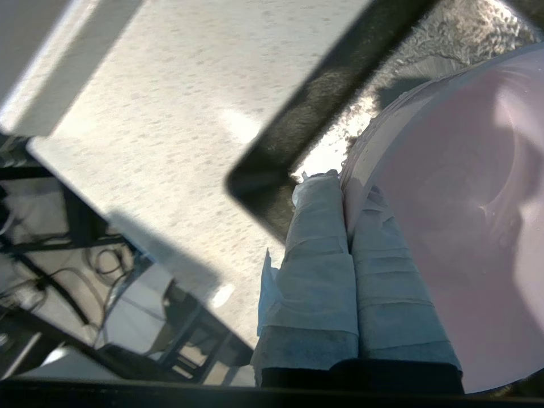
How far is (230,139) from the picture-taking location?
331 mm

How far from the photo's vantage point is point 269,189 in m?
0.393

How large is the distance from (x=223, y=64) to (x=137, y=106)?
88mm

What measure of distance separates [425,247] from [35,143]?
0.371m

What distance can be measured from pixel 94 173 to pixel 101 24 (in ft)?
0.434

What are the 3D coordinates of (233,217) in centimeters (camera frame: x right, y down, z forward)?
(-3.4, 1.3, 34.0)

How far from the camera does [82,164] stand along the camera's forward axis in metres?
0.364

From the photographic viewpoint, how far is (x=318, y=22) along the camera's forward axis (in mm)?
300

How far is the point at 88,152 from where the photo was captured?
36.1cm

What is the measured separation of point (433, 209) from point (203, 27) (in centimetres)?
25.9

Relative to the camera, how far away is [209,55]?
1.060 feet

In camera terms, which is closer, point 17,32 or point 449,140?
point 449,140

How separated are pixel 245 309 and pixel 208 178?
0.128 metres

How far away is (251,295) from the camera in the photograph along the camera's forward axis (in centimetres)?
34.7

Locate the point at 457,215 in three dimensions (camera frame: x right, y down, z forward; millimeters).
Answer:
(85, 5, 160)

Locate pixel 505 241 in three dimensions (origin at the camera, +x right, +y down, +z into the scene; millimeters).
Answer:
(108, 17, 159)

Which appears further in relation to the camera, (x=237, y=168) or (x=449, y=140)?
(x=237, y=168)

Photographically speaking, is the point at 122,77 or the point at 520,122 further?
the point at 122,77

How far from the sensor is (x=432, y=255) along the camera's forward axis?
16.4 cm

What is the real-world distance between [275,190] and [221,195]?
0.267ft

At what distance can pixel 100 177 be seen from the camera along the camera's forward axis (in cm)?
36.2
